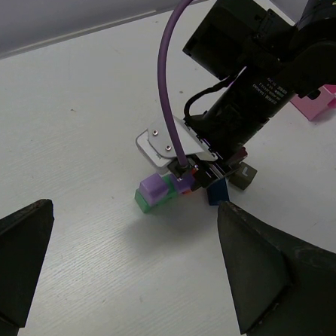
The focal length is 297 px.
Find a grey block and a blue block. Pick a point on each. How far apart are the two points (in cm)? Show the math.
Grey block: at (245, 176), depth ~ 46.3 cm
Blue block: at (218, 192), depth ~ 46.1 cm
Difference across the image ~ 5.1 cm
Depth difference = 46.3 - 46.1 = 0.2 cm
Total distance = sqrt(difference across the image**2 + depth difference**2) = sqrt(5.1**2 + 0.2**2) = 5.1 cm
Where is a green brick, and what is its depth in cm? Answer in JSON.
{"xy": [150, 205], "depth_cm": 41.6}
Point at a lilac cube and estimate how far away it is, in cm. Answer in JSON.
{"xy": [153, 188], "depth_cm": 40.1}
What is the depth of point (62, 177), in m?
0.458
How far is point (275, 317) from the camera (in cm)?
8.4
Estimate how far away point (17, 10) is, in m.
0.540
